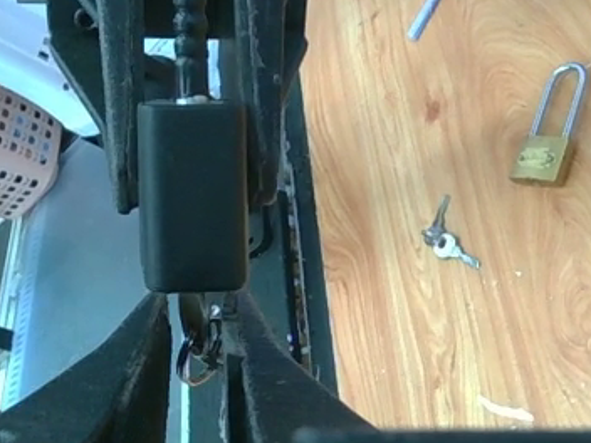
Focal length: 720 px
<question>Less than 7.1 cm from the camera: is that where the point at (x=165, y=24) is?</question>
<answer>Nope.</answer>
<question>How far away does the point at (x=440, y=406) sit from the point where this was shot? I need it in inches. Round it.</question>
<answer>It's 16 in away.</answer>
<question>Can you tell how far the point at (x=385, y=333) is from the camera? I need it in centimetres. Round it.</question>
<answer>Close to 46 cm.</answer>
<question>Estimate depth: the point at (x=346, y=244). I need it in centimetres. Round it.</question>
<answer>Approximately 52 cm.</answer>
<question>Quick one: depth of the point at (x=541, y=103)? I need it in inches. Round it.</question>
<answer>17 in, roughly.</answer>
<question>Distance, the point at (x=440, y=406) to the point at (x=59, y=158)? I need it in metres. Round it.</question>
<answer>I'd say 0.78 m.</answer>
